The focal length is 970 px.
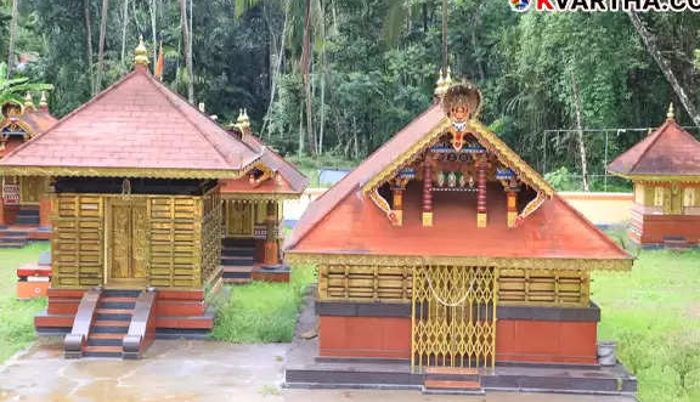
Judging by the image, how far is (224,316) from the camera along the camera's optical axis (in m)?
16.4

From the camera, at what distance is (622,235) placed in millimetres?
28046

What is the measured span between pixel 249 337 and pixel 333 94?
25.4m

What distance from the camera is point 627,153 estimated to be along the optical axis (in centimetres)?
2662

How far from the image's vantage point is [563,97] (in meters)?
33.3

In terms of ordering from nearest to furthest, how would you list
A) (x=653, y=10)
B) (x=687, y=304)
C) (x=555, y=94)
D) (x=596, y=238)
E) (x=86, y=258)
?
(x=596, y=238), (x=86, y=258), (x=687, y=304), (x=653, y=10), (x=555, y=94)

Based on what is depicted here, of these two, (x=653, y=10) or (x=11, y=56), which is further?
(x=11, y=56)

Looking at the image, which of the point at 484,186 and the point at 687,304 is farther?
the point at 687,304

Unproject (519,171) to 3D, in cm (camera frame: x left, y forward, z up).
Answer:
(-224, 1292, 38)

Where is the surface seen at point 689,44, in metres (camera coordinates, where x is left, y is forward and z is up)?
(-10.58, 30.77, 4.88)

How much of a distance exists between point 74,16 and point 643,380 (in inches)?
1364

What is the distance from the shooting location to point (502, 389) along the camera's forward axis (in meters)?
12.9

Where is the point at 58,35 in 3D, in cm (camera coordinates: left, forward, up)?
(1271, 4220, 722)

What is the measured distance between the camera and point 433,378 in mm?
12840

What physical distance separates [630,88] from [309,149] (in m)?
13.8

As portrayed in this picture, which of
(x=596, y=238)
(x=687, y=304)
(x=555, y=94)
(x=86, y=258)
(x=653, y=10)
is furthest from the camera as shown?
(x=555, y=94)

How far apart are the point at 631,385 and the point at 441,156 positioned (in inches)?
154

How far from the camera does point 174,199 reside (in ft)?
51.0

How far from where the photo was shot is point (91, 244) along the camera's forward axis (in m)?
15.4

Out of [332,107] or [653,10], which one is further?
[332,107]

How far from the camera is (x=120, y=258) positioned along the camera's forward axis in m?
15.7

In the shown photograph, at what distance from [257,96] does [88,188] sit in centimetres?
3134

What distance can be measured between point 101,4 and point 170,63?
4.02 meters
